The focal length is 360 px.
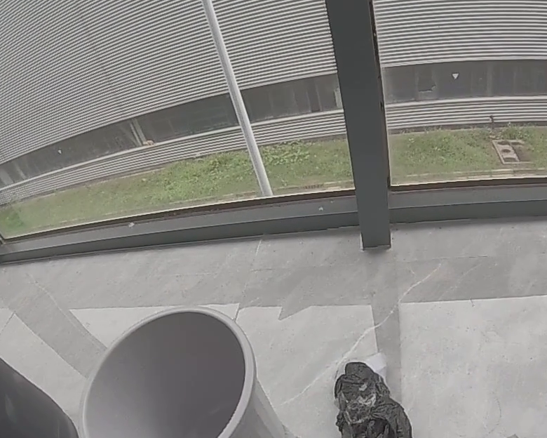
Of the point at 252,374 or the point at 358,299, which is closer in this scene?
the point at 252,374

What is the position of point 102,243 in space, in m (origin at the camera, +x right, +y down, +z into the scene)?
(-0.534, 0.067, 1.084)

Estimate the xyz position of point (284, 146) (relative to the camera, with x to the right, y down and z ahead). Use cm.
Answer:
(2.4, -17.0, 85.4)

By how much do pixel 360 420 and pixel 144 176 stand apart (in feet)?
2.732

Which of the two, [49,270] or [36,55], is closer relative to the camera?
[36,55]

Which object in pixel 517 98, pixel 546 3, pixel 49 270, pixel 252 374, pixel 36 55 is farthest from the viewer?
pixel 49 270

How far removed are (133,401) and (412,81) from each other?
75.3 centimetres

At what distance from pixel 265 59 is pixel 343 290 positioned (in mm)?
503

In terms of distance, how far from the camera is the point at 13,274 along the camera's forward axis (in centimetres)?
118.3

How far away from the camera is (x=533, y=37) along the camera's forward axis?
22.50 inches

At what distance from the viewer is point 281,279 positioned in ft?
2.603

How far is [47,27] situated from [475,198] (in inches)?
42.44

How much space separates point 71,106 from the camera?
0.887 meters

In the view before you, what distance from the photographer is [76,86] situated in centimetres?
84.8

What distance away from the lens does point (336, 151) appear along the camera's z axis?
834 mm

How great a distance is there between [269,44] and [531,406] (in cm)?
80.2

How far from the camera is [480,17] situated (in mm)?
580

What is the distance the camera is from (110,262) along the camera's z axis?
1041 millimetres

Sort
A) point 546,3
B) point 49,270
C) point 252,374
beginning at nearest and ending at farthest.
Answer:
point 252,374
point 546,3
point 49,270

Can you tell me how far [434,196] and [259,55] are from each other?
49.4 cm

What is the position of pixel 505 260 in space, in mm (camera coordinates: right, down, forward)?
(473, 73, 650)

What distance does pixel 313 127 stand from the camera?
0.811 metres

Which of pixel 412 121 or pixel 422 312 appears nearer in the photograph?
pixel 422 312
